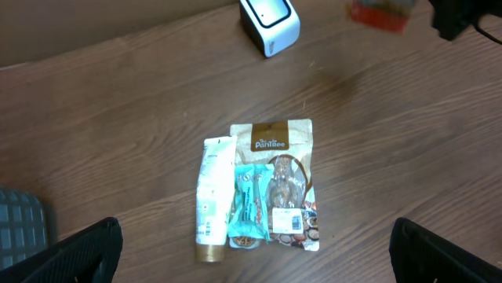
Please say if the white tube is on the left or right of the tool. In this image, the white tube sits on the gripper's left.
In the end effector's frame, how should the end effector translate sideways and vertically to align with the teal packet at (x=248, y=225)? The alignment correction needed for the teal packet at (x=248, y=225) in the tool frame is 0.2 inches left and 9.3 inches down.
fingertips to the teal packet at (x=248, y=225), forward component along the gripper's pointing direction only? Measured along the approach axis, the fingertips are short of the teal packet by 9.7 inches.
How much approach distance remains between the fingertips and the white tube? The along-axis distance from the fingertips to the white tube works out to 11.7 inches.
